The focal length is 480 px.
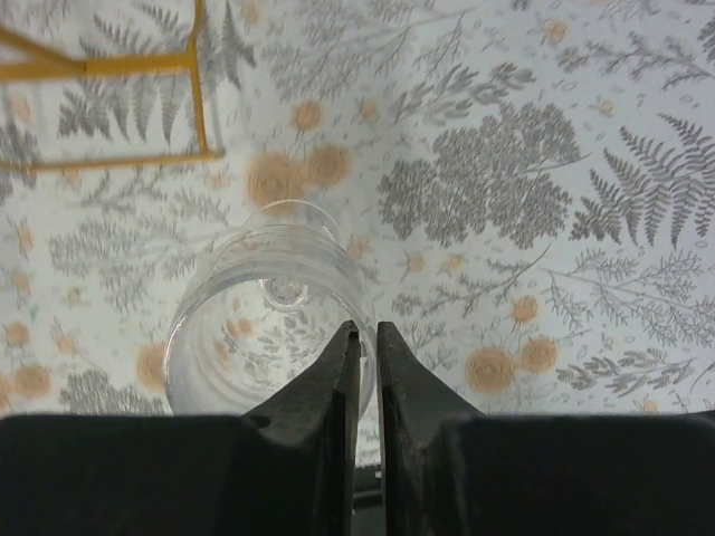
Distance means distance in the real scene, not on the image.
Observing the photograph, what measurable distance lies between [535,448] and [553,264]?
1.191 feet

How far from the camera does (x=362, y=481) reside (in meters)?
0.40

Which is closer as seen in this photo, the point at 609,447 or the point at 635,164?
the point at 609,447

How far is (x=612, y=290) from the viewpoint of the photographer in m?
0.37

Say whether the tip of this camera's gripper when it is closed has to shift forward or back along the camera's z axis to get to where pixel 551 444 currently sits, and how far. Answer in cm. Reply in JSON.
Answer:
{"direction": "back", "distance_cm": 11.7}

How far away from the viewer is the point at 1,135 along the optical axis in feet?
1.19

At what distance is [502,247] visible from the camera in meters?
0.37

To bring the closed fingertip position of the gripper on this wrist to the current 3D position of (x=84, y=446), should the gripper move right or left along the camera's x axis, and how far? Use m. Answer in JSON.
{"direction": "left", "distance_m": 0.022}

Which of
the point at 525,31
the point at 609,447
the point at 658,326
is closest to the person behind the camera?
the point at 609,447

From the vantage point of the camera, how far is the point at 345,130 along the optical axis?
14.06 inches

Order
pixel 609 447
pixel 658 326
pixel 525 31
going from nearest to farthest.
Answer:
pixel 609 447
pixel 525 31
pixel 658 326

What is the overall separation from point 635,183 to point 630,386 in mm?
161

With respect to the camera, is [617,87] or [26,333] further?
[26,333]

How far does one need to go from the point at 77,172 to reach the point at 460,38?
0.983 feet

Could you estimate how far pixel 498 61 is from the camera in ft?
1.14

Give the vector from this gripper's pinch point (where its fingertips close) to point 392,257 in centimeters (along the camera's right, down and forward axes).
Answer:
(2.4, -2.8, 22.0)

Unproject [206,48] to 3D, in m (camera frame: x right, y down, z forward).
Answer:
(-0.109, -0.158, 0.352)

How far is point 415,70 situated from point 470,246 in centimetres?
13.5

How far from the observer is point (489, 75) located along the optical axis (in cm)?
34.9

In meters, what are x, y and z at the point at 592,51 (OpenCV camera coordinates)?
(0.171, -0.157, 0.344)

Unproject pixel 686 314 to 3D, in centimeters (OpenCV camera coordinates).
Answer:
(25.9, 3.7, 37.0)

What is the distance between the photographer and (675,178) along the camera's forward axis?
0.35 metres

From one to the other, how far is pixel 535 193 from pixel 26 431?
368 millimetres

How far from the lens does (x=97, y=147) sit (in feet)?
1.19

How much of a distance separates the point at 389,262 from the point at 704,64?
27.2 centimetres

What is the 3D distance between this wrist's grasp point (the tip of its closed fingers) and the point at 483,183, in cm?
24.4

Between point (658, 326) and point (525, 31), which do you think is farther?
point (658, 326)
